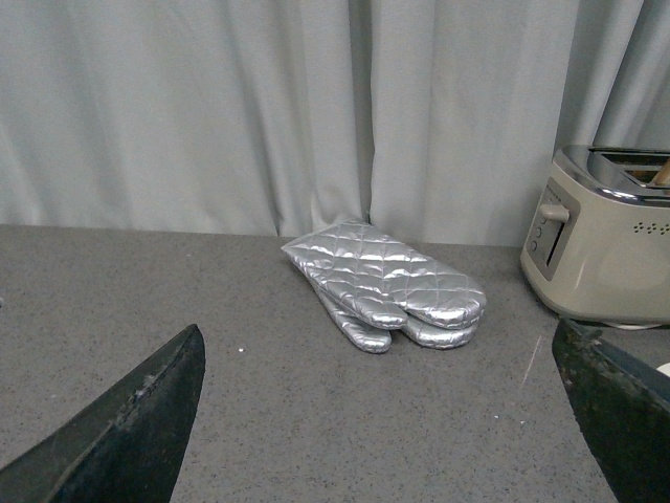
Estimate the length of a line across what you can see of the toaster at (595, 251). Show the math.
True span: about 22.4 cm
Opposite edges: (595, 148), (595, 320)
Apparent span = 320 - 148 = 172 px
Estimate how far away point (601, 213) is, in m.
0.460
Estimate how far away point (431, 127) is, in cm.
60.3
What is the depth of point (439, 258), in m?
0.678
